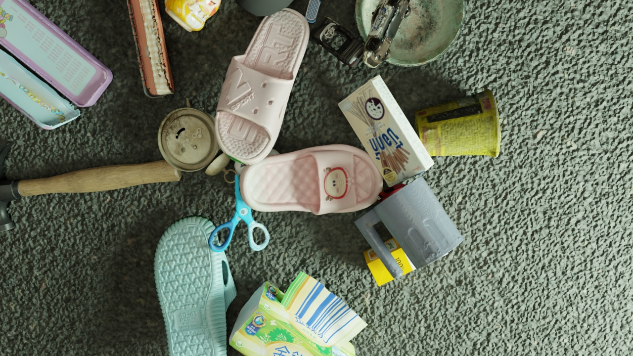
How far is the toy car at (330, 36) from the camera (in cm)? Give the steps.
Endpoints: (319, 25), (361, 58)
Real span ≈ 7.8 cm
Span in the image = sqrt((361 - 319)^2 + (58 - 25)^2) = 53 px
Focal length ≈ 450 px
Depth = focal length * real span / span in the image = 450 * 7.8 / 53 = 66.2 cm
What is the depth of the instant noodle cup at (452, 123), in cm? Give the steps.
Endpoints: (415, 123), (500, 123)
Real span ≈ 12.3 cm
Span in the image = 500 - 415 = 85 px
Depth = focal length * real span / span in the image = 450 * 12.3 / 85 = 65.1 cm
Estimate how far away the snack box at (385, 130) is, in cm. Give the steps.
Endpoints: (357, 88), (411, 177)
Real span ≈ 15.1 cm
Span in the image = sqrt((411 - 357)^2 + (177 - 88)^2) = 104 px
Depth = focal length * real span / span in the image = 450 * 15.1 / 104 = 65.3 cm
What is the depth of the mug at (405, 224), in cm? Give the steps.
Endpoints: (374, 251), (442, 206)
Real span ≈ 11.5 cm
Span in the image = sqrt((442 - 374)^2 + (251 - 206)^2) = 82 px
Depth = focal length * real span / span in the image = 450 * 11.5 / 82 = 63.1 cm
